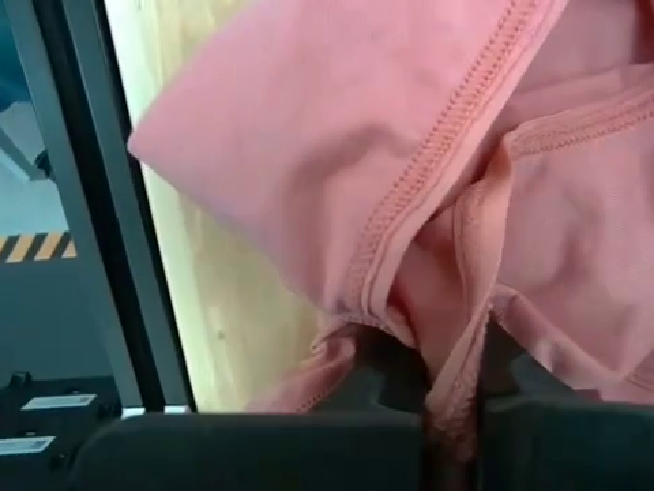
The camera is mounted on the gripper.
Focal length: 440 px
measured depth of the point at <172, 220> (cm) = 10.3
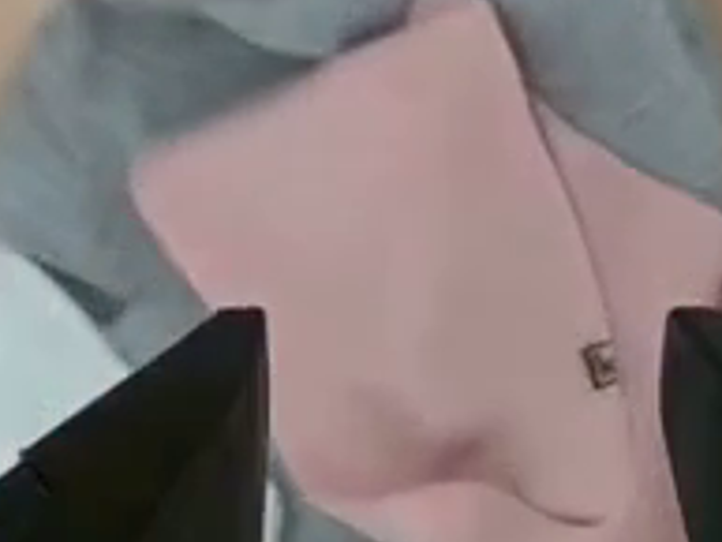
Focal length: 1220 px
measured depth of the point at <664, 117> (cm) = 19.9
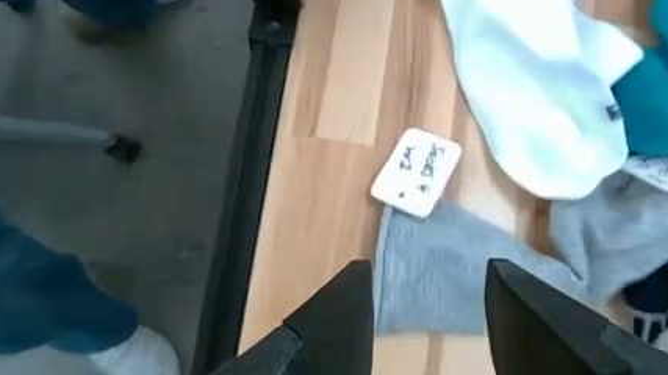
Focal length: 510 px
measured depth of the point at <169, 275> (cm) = 105.5
